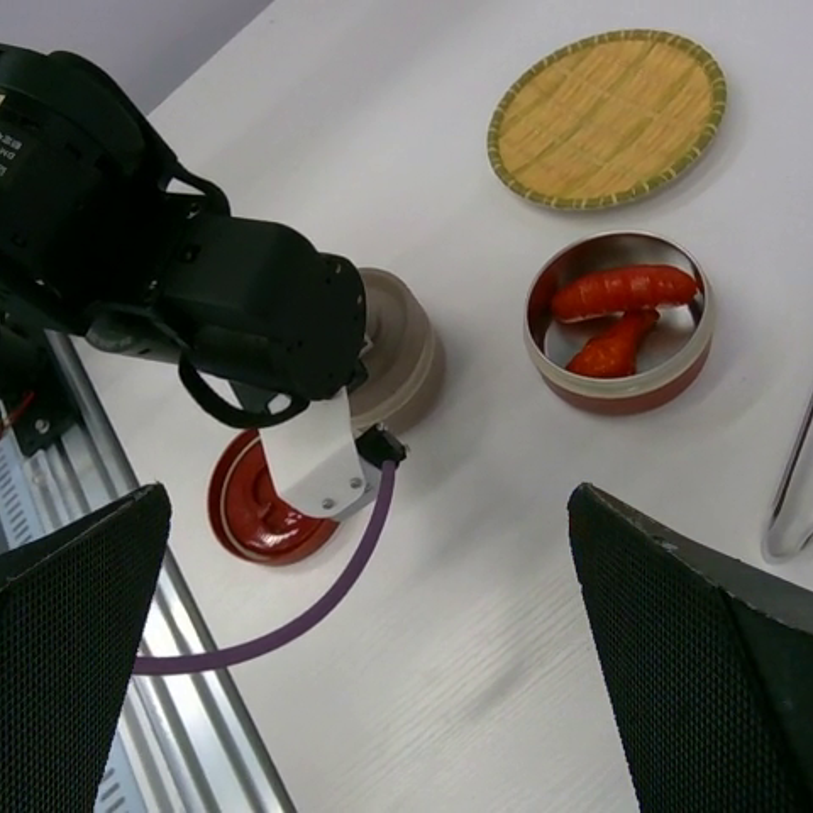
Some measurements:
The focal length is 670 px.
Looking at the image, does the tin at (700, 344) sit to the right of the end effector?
Yes

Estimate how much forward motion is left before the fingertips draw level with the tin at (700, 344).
7.8 inches

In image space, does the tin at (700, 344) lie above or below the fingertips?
Above

